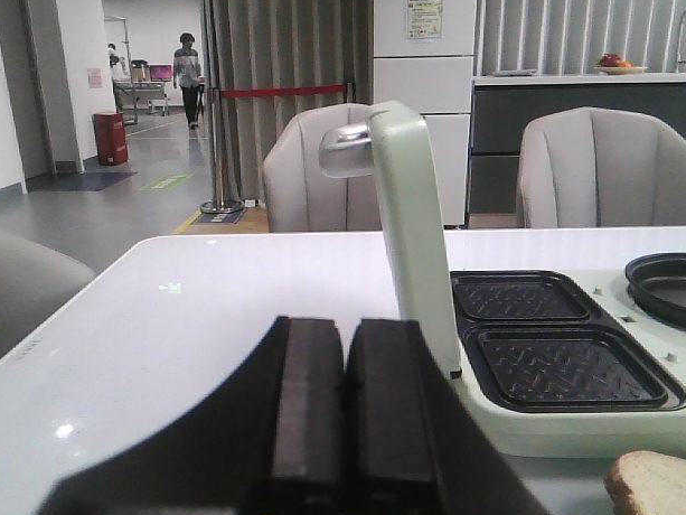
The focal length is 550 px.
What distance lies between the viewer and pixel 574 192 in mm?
1367

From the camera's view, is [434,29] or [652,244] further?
[434,29]

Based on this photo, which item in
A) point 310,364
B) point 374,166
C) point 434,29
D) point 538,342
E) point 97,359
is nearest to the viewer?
point 310,364

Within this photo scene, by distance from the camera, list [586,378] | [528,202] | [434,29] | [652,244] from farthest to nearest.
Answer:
1. [434,29]
2. [528,202]
3. [652,244]
4. [586,378]

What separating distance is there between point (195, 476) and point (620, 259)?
0.83m

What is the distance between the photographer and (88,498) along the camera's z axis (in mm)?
62

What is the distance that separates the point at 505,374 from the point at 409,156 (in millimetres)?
191

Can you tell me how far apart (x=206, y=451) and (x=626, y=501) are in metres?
0.30

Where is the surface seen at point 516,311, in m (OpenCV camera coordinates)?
(0.160, 0.050, 0.508)

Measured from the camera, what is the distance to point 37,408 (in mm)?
481

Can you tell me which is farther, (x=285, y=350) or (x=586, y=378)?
(x=586, y=378)

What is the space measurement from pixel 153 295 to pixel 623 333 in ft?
1.76

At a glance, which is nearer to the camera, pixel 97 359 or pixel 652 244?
pixel 97 359

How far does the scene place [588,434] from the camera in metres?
0.36

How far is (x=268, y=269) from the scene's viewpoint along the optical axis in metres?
0.79

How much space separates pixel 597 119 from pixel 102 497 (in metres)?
1.53

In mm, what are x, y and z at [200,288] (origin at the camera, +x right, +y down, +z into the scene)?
(-187, 40, 728)

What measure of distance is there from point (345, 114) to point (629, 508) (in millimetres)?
1468

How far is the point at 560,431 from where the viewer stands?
14.04 inches

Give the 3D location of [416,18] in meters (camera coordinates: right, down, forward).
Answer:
(0.419, -1.356, 3.068)

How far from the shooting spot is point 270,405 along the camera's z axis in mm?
85

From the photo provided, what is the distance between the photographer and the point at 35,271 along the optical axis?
72.4 cm

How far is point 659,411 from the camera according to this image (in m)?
0.35
